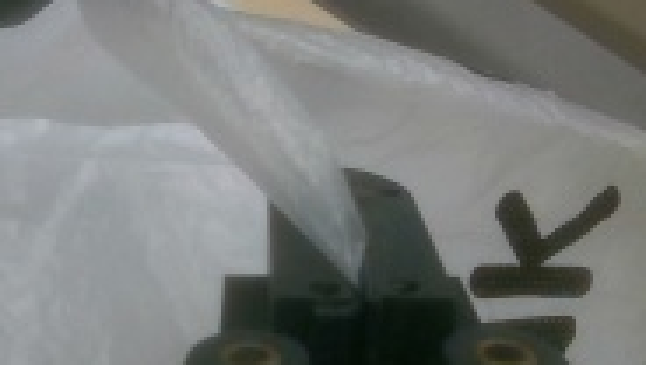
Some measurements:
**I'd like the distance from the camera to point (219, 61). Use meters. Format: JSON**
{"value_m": 0.135}

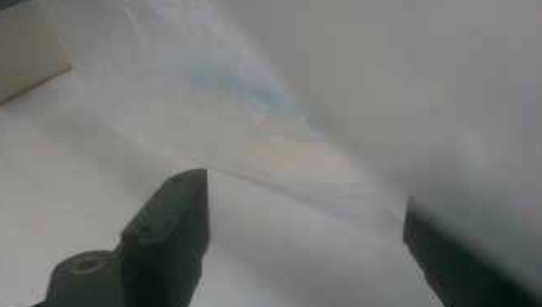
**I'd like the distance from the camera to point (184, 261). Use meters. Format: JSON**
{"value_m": 0.078}

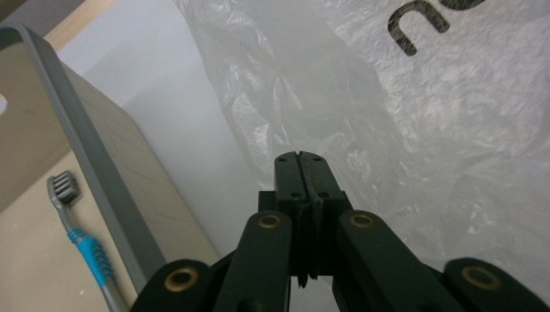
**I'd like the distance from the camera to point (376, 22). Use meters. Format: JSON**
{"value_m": 0.198}

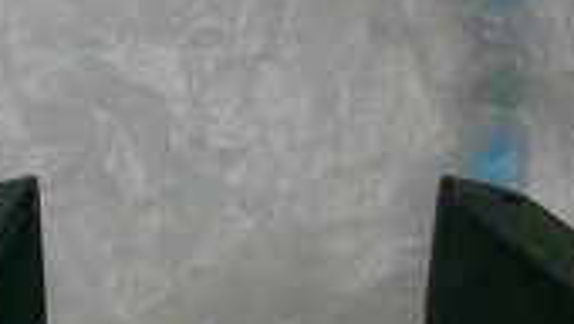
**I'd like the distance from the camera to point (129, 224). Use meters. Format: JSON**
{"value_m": 0.150}

